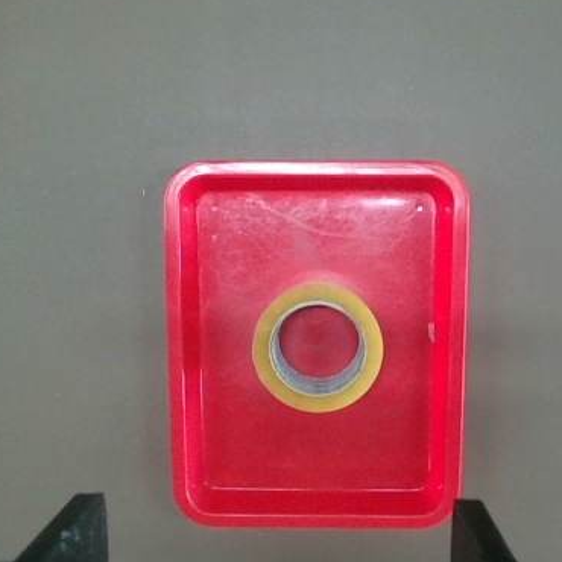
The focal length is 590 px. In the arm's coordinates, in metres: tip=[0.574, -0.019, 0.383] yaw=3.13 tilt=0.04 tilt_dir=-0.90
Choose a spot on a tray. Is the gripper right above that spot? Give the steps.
Tray: at (184, 359)
Spot straight below the gripper: (317, 326)
Offset right in the image ≈ -0.119 m
Offset up in the image ≈ -0.024 m
Image right, in the arm's axes = (cos(yaw), sin(yaw)) = (cos(3.13), sin(3.13)) = (-1.000, 0.012)
Image up, in the arm's axes = (-sin(yaw), cos(yaw)) = (-0.012, -1.000)
Move = offset right * image right + offset up * image up = -0.119 * (-1.000, 0.012) + (-0.024) * (-0.012, -1.000) = (0.119, 0.023) m
Goal = tip + move = (0.574, -0.019) + (0.119, 0.023) = (0.693, 0.004) m
Distance to move = sqrt(0.119^2 + 0.023^2) = 0.121 m
Lined up (within 0.02 m)? 0.121 >= 0.02, so no
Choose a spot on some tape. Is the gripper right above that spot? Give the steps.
Tape: at (319, 345)
Spot straight below the gripper: (317, 326)
Offset right in the image ≈ 0.002 m
Offset up in the image ≈ -0.018 m
Image right, in the arm's axes = (cos(yaw), sin(yaw)) = (cos(3.13), sin(3.13)) = (-1.000, 0.012)
Image up, in the arm's axes = (-sin(yaw), cos(yaw)) = (-0.012, -1.000)
Move = offset right * image right + offset up * image up = 0.002 * (-1.000, 0.012) + (-0.018) * (-0.012, -1.000) = (-0.002, 0.018) m
Goal = tip + move = (0.574, -0.019) + (-0.002, 0.018) = (0.572, -0.001) m
Distance to move = sqrt((-0.002)^2 + 0.018^2) = 0.018 m
Lined up (within 0.02 m)? 0.018 < 0.02, so yes
